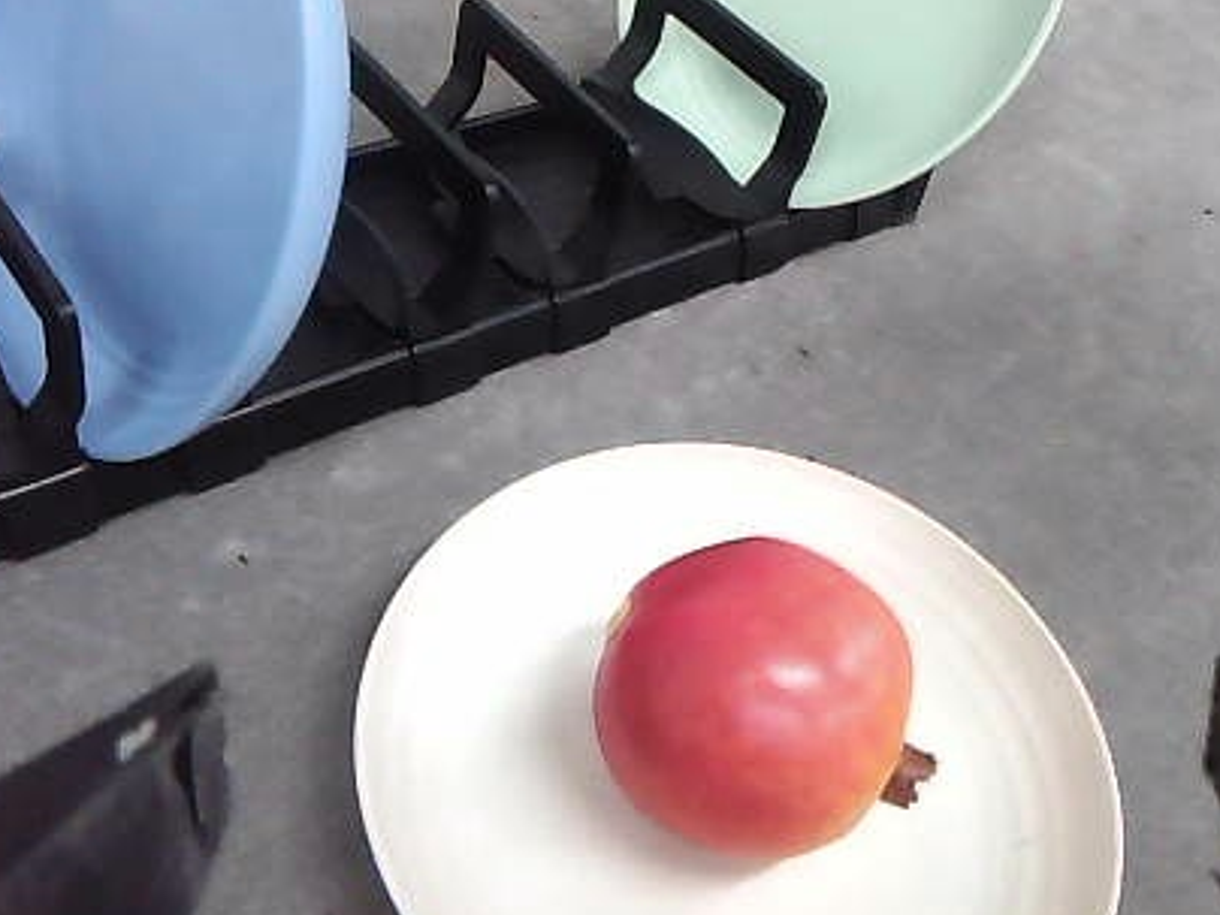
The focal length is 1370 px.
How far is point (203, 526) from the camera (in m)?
0.407
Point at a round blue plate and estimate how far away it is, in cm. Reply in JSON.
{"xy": [134, 4], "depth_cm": 41.5}
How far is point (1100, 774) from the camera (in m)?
0.382
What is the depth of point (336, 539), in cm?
41.5
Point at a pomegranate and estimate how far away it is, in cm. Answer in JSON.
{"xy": [753, 677], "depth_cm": 31.2}
